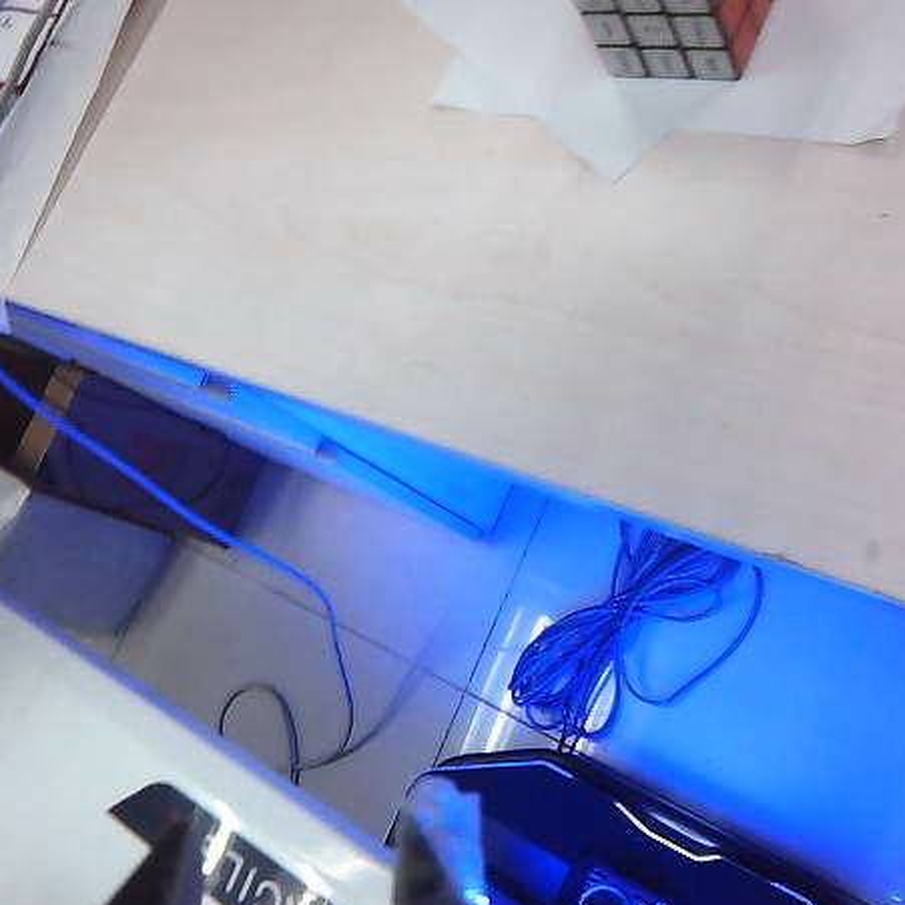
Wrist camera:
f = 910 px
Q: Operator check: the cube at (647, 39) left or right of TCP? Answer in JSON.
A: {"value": "right"}
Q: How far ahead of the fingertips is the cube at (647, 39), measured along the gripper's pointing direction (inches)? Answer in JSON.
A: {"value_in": 13.2}
